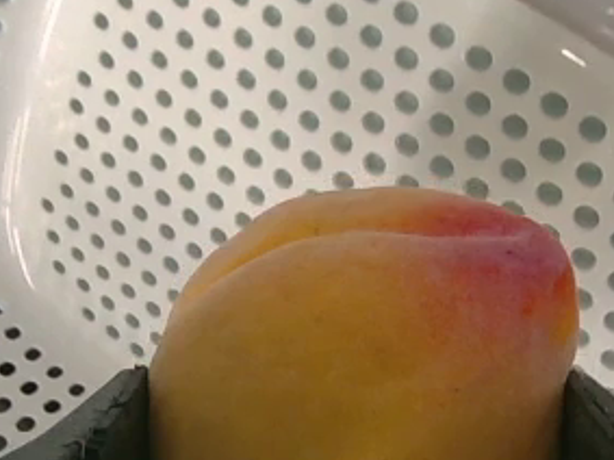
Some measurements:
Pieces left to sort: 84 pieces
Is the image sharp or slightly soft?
Slightly soft
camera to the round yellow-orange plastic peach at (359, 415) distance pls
Around 11.7 cm
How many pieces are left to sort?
There are 84 pieces left to sort.
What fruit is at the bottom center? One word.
Peach
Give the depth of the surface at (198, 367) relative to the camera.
Around 12.5 cm
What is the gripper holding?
A yellow-orange peach with a pinkish-red patch
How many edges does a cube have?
Twelve edges
